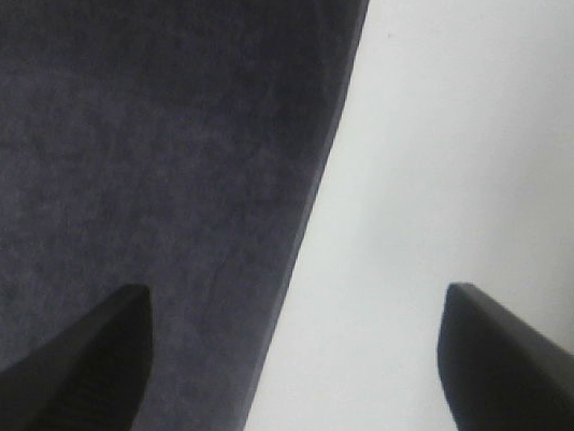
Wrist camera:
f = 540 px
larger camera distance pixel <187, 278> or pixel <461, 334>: pixel <187, 278>
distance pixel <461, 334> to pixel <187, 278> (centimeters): 28.1
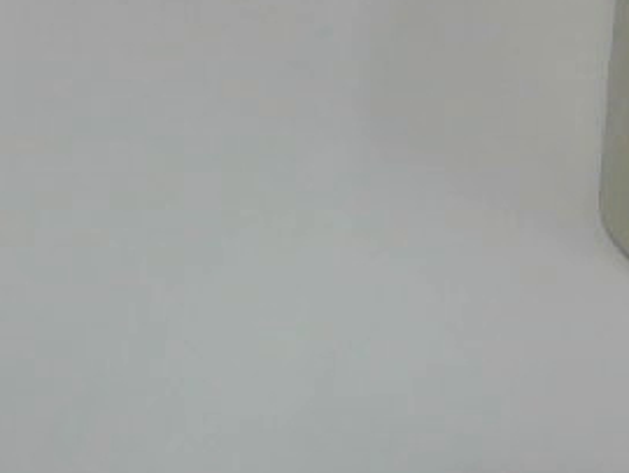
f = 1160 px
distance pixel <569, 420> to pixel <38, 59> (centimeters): 22.8
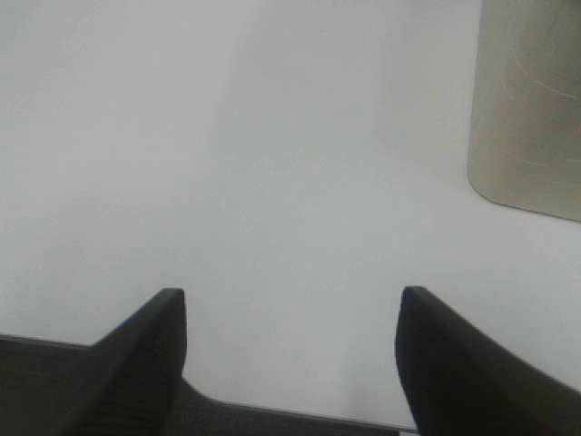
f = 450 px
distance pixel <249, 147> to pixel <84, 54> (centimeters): 21.7
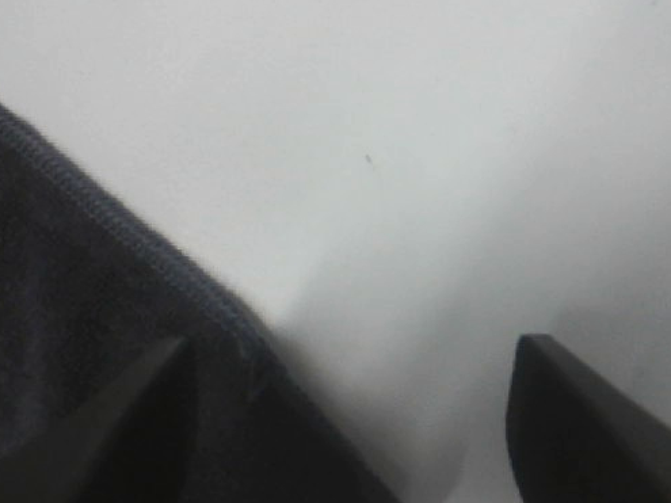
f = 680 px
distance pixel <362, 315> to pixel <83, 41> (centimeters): 10.3
